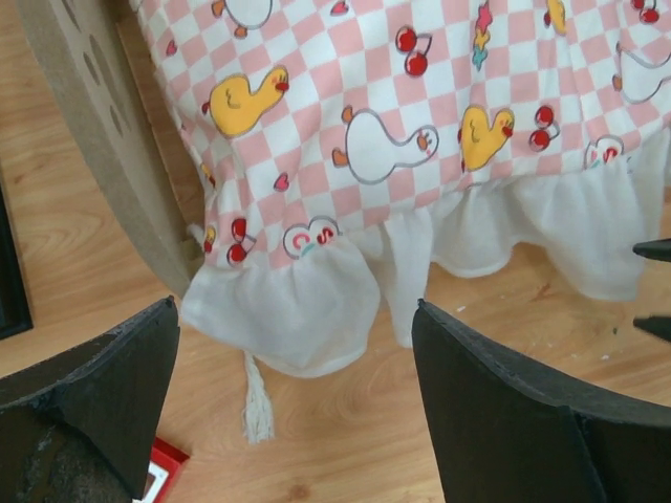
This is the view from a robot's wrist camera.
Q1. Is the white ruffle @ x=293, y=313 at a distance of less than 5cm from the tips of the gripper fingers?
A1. No.

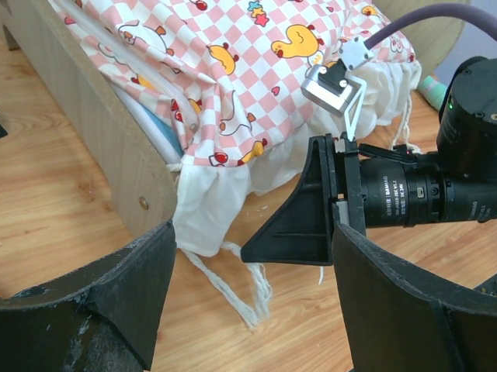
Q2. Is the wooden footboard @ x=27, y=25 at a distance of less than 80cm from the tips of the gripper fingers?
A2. Yes.

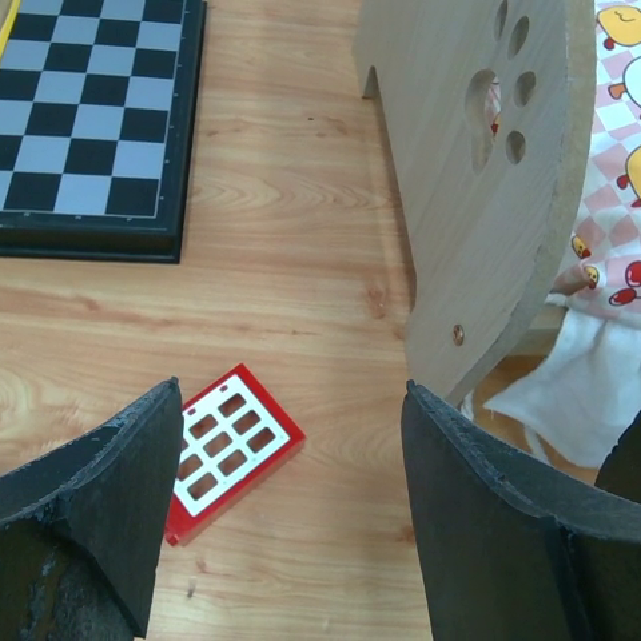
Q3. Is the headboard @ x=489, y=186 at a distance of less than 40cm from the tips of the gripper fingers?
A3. Yes.

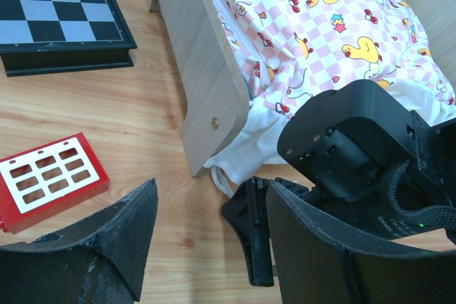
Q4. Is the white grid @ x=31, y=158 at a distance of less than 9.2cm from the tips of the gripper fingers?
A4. No.

